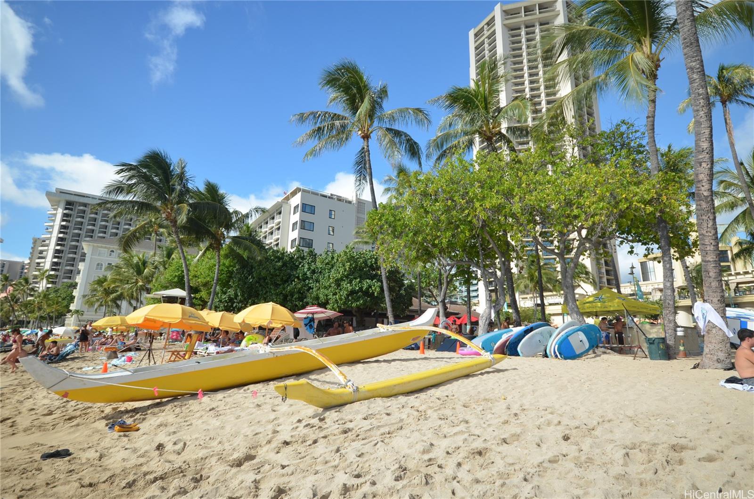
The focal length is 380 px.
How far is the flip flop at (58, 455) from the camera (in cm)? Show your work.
Endpoints: (40, 456), (72, 453)
True size: about 42.8 cm
Size in the image = sqrt((72 - 40)^2 + (456 - 453)^2) = 32 px
Depth = focal length * true size / size in the image = 380 * 42.8 / 32 = 508.2 cm
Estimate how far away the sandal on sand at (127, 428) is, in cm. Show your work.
Endpoints: (114, 429), (140, 427)
True size: about 41.8 cm
Size in the image = sqrt((140 - 114)^2 + (429 - 427)^2) = 26 px
Depth = focal length * true size / size in the image = 380 * 41.8 / 26 = 610.9 cm
